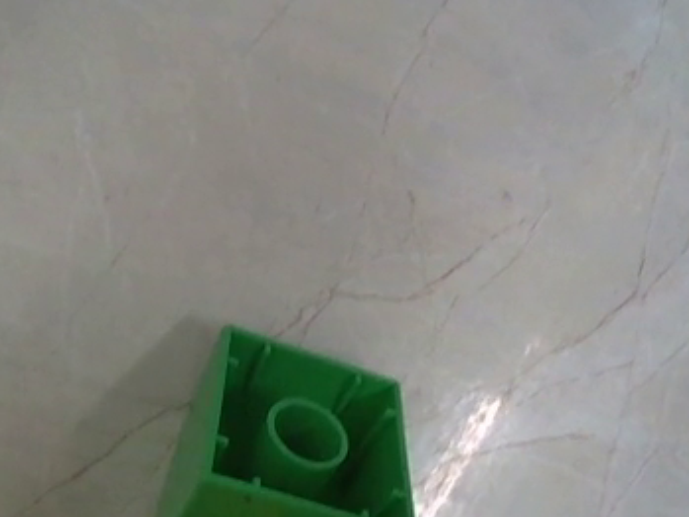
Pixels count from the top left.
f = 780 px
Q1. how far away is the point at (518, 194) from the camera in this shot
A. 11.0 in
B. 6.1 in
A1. B

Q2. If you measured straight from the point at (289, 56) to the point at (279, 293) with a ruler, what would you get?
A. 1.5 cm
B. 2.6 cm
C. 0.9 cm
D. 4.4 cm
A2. D

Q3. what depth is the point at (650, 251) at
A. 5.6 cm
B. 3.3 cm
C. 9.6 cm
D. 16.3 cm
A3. D

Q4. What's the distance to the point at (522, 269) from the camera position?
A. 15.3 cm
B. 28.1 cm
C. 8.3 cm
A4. A

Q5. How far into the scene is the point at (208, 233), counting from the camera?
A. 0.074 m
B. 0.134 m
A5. B

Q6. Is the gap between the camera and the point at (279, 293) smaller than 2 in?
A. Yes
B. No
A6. B

